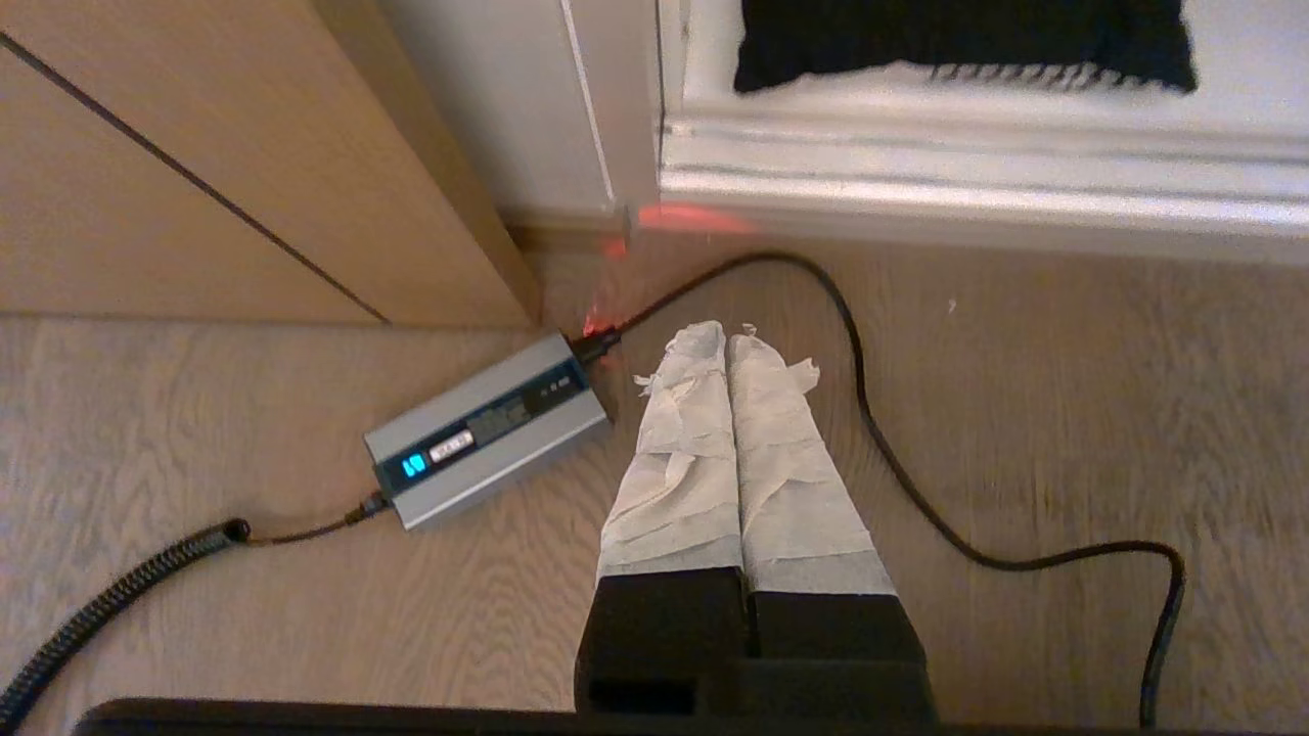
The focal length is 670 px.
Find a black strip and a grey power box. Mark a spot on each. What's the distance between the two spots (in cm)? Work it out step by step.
Black strip: pixel (65, 85), depth ≈ 34.8 cm
Grey power box: pixel (520, 412), depth ≈ 66.6 cm
Gap in the image plane ≈ 25.4 cm
Depth gap = 66.6 - 34.8 = 31.8 cm
Straight-line distance = √(gap in the image plane² + depth gap²) = √(25.4² + 31.8²) = 40.7 cm
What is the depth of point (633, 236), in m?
0.763
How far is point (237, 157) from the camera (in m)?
0.407
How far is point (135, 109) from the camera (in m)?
0.365
